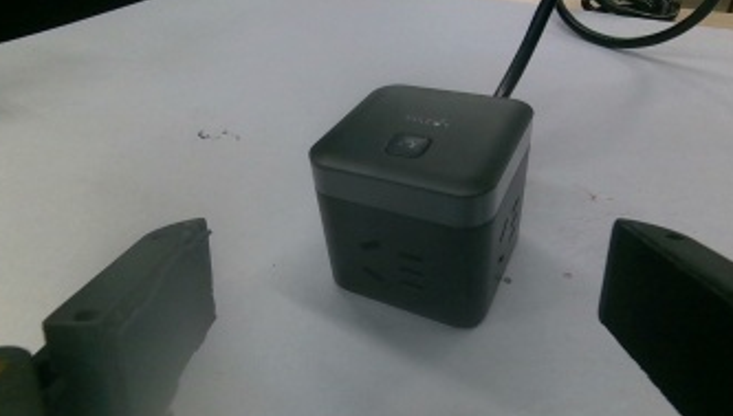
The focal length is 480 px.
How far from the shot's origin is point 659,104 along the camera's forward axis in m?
0.263

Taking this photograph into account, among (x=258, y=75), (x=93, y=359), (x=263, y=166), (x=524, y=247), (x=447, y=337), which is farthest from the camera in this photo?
(x=258, y=75)

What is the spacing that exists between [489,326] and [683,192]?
115 mm

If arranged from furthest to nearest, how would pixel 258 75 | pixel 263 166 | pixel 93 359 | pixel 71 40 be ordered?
1. pixel 71 40
2. pixel 258 75
3. pixel 263 166
4. pixel 93 359

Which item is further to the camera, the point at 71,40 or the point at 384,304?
the point at 71,40

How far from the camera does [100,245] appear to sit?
213 mm

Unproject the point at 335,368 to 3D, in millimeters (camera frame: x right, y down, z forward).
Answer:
(-10, 52, 153)

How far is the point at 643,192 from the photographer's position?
20.8 cm

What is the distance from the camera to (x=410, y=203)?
0.449 ft

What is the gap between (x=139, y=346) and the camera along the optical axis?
0.068 metres

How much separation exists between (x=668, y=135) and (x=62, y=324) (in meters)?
0.267

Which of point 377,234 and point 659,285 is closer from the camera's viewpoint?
point 659,285

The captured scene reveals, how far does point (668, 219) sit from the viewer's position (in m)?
0.194

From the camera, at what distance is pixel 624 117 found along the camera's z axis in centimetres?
25.6

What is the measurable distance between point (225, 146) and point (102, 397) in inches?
8.72

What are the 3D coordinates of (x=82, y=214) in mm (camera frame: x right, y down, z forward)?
(-139, 3, 232)

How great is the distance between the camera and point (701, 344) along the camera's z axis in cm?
7.2

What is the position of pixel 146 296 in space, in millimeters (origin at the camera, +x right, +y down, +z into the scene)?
(-33, 13, 71)

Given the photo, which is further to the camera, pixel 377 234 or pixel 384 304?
pixel 384 304

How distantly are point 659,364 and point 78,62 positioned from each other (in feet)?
1.553

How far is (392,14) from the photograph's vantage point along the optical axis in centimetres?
43.0

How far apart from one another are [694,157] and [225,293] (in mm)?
220

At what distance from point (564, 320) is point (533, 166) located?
0.091 m
